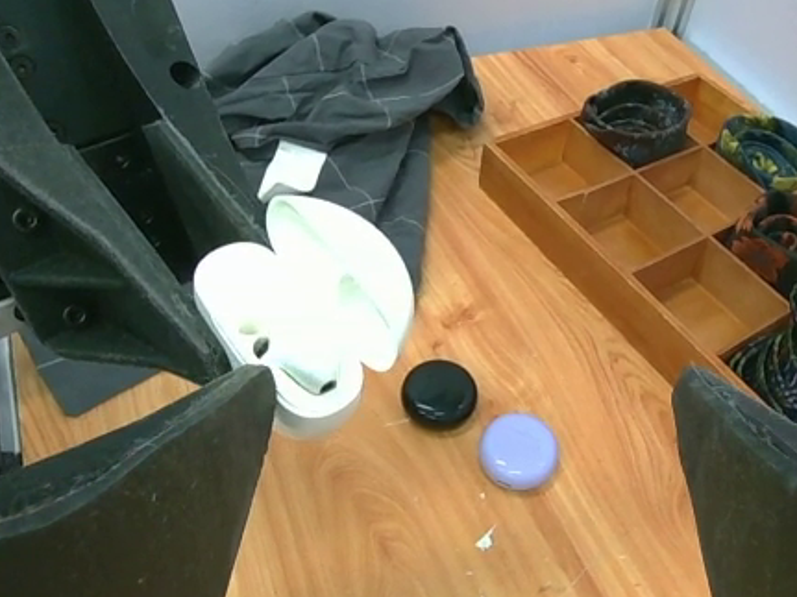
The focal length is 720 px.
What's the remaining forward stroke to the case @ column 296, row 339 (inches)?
Roughly 0.5 inches ahead of the tips.
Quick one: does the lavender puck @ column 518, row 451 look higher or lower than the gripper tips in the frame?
The lavender puck @ column 518, row 451 is lower in the frame.
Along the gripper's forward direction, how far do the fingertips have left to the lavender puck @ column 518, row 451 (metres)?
The lavender puck @ column 518, row 451: 0.127 metres.
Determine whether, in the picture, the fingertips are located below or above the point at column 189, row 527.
In the picture, the fingertips are above the point at column 189, row 527.
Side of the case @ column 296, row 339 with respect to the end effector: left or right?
Left, no doubt.
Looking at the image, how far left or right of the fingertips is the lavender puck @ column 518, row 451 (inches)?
0.6 inches to the right to line up with the lavender puck @ column 518, row 451.
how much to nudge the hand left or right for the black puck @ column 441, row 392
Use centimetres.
That's 3.3 centimetres to the left.
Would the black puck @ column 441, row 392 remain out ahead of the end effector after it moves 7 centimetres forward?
yes
